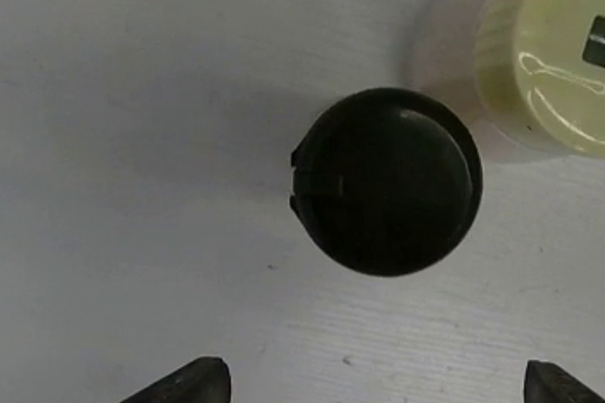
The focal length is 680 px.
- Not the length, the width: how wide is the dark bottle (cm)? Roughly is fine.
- 4 centimeters
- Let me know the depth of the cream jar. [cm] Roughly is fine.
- 14 centimeters
